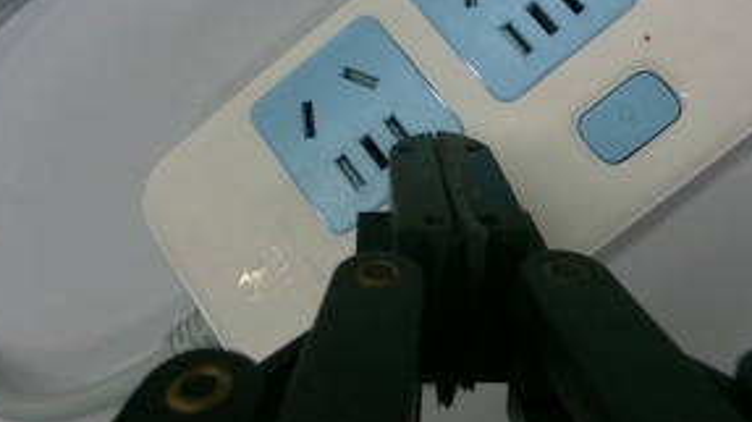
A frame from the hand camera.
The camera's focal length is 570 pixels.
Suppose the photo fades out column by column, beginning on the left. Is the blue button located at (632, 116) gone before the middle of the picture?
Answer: No
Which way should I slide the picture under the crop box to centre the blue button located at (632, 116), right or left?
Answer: Left
